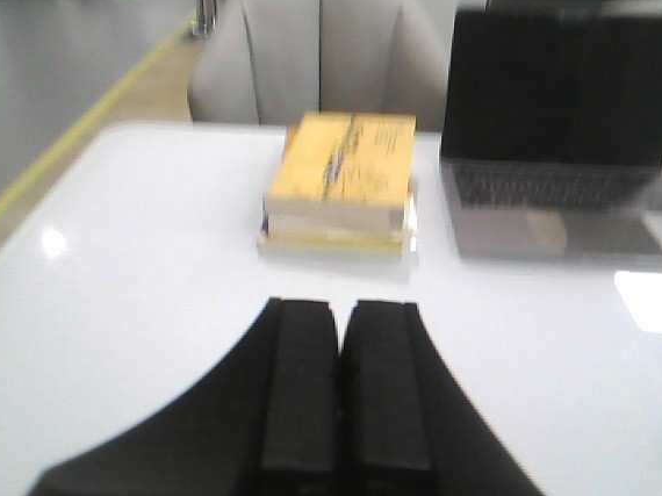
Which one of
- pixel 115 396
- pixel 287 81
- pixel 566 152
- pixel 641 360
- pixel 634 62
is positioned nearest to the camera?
pixel 115 396

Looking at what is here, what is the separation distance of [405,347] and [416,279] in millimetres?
481

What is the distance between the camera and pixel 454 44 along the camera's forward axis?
68.9 cm

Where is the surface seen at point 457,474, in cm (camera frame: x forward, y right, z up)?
(7.2, 1.6, -2.8)

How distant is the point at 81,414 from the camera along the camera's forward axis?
44.6 centimetres

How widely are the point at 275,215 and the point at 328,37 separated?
59.1cm

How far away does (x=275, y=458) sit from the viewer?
74mm

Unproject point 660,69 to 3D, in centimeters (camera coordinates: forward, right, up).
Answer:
(69.3, 40.9, 22.2)

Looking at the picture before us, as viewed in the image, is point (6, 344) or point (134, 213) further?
point (134, 213)

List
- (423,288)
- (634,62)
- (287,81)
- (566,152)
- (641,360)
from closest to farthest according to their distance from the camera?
(641,360), (423,288), (634,62), (566,152), (287,81)

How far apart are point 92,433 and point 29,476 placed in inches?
1.80

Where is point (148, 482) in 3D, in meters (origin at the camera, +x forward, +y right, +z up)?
(0.065, -0.020, -0.026)

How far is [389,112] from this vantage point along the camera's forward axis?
1.076 meters

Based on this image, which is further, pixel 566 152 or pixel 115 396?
pixel 566 152

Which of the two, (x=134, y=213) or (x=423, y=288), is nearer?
(x=423, y=288)

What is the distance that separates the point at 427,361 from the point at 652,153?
2.548 ft

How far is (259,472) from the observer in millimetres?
73

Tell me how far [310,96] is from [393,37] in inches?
7.47

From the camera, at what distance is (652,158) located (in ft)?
2.444

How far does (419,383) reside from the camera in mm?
90

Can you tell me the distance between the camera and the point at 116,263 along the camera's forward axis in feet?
1.924

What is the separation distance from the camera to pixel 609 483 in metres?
0.406

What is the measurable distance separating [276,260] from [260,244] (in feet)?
0.084
